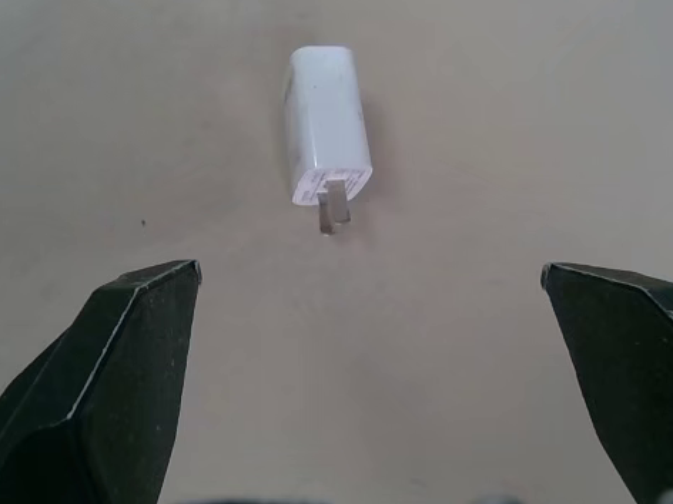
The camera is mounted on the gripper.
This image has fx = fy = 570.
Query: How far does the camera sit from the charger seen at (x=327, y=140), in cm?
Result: 19.2 centimeters
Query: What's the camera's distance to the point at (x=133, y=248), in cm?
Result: 20.1 centimeters
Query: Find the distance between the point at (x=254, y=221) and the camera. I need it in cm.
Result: 21.5 centimeters
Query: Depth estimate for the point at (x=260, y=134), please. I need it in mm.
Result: 224 millimeters
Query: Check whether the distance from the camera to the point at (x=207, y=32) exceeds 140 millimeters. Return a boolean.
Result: True
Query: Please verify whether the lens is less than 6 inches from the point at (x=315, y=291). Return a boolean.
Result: False
